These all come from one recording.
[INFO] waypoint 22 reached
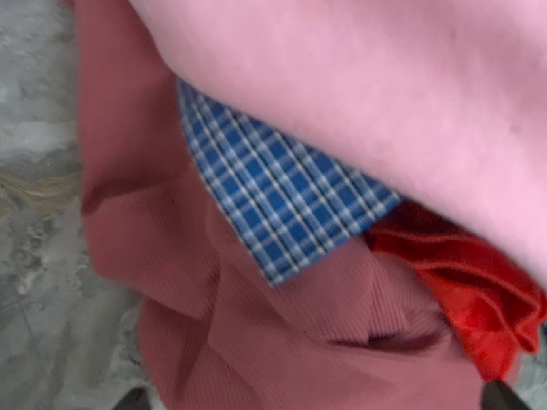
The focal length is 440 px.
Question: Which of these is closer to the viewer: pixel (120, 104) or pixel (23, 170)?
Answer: pixel (120, 104)

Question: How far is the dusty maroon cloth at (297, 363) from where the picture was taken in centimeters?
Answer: 14.1

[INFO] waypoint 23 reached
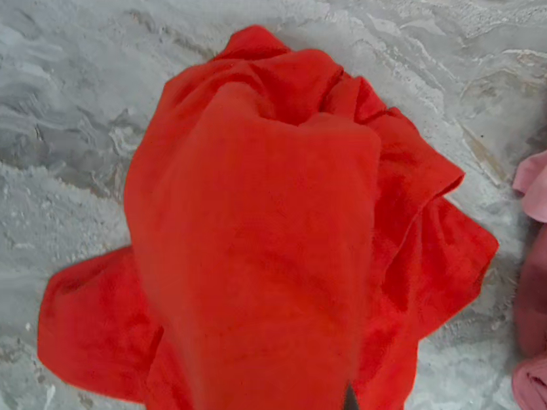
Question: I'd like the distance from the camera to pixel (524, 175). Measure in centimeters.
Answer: 29.6

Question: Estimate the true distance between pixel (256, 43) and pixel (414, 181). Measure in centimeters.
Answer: 13.6

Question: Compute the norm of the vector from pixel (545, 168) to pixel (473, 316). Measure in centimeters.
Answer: 10.3

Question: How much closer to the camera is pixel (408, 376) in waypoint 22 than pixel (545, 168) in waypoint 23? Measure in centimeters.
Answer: 12.5

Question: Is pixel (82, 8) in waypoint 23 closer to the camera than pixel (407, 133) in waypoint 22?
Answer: nope

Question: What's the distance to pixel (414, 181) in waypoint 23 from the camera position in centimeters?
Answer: 27.2

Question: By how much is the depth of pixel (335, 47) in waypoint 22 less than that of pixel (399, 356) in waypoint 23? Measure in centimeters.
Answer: 17.3

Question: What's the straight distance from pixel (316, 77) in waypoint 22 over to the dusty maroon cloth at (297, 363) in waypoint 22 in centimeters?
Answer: 8.4

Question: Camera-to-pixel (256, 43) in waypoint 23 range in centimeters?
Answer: 29.4

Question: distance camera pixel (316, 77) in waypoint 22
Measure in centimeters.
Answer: 9.7

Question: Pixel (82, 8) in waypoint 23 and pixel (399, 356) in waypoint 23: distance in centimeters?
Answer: 35.9

